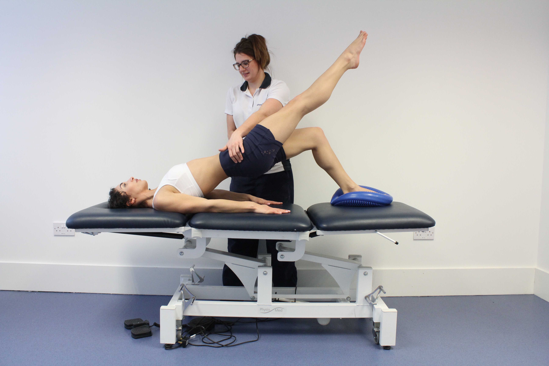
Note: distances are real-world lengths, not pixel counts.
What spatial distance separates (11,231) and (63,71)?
3.47ft

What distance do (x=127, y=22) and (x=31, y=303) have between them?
5.68 ft

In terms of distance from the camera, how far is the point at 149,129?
2148mm

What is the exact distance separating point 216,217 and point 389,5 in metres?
1.66

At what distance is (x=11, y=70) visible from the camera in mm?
2139

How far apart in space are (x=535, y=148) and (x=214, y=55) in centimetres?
206

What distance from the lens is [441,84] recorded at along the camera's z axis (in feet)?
7.02

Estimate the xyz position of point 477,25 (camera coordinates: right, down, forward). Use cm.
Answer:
(123, -95, 212)

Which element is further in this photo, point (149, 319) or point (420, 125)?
point (420, 125)

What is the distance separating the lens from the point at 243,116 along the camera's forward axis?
1.90 m

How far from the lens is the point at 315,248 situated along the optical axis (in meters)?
2.20

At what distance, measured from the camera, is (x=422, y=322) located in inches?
71.3

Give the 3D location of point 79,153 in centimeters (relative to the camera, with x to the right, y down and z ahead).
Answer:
(-121, -18, 217)

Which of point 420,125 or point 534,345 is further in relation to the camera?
point 420,125

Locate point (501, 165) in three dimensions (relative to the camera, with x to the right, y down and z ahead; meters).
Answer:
(1.42, -0.11, 2.19)

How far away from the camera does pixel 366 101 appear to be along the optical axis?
2137 mm

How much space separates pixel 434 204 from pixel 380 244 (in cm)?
42

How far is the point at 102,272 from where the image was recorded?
2178 millimetres

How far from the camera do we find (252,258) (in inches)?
65.4

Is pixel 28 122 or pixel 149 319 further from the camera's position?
pixel 28 122

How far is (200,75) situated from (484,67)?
1.73 m
